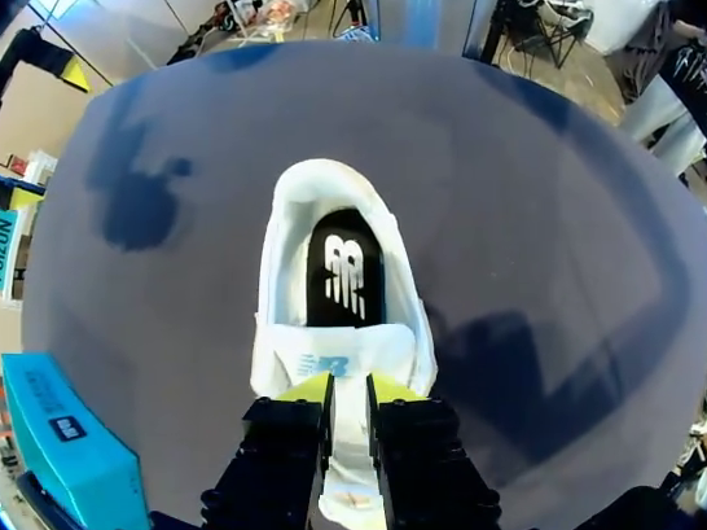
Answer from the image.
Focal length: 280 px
1. Next, the distance between the black insole located at [342, 270] and the surface at [203, 270]. In inches, please.
6.3 inches
2. Distance of the black insole located at [342, 270] from the lens? In inches, please.
7.3 inches
3. Is the surface at [528, 290] further away from the camera than the surface at [338, 86]? Answer yes or no.
No
4. How much distance separates the camera from the surface at [386, 351]? In inches, please.
4.6 inches
